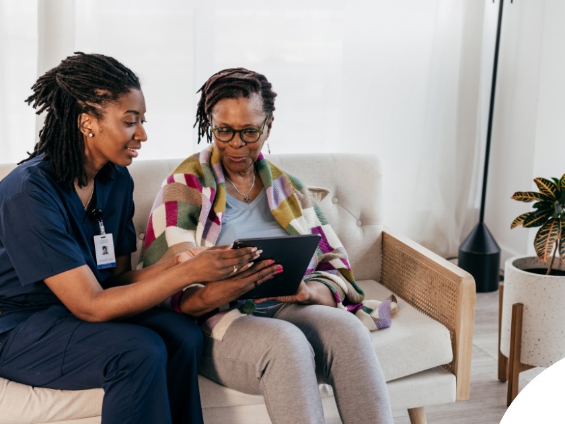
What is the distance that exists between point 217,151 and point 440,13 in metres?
1.90

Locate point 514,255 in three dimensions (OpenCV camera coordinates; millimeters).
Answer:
(1126, 211, 3683)

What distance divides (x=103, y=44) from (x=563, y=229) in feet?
6.35

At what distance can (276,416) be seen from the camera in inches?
63.7

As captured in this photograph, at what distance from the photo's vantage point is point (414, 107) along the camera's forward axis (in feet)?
11.9

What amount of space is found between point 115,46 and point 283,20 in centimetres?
73

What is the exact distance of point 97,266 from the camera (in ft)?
6.01

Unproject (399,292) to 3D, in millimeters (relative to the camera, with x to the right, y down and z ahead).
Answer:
(346, 237, 2239)

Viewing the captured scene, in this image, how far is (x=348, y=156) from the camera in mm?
2359

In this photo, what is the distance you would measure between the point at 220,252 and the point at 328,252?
20.8 inches

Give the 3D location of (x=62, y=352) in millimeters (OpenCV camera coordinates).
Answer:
(-462, 297, 1621)

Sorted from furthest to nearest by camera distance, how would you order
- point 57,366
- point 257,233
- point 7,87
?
point 7,87 > point 257,233 > point 57,366

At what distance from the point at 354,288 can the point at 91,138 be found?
77 centimetres

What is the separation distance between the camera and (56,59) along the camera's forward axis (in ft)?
9.93

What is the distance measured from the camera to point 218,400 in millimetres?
1770

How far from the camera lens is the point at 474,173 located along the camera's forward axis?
3.76m

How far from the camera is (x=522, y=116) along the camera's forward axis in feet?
11.6

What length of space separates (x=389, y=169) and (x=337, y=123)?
361 millimetres

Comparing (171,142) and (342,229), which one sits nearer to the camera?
(342,229)

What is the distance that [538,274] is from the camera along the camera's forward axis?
2.33 metres

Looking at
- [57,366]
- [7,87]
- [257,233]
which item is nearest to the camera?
[57,366]

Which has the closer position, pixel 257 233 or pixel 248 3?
pixel 257 233

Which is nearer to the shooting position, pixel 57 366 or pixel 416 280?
pixel 57 366
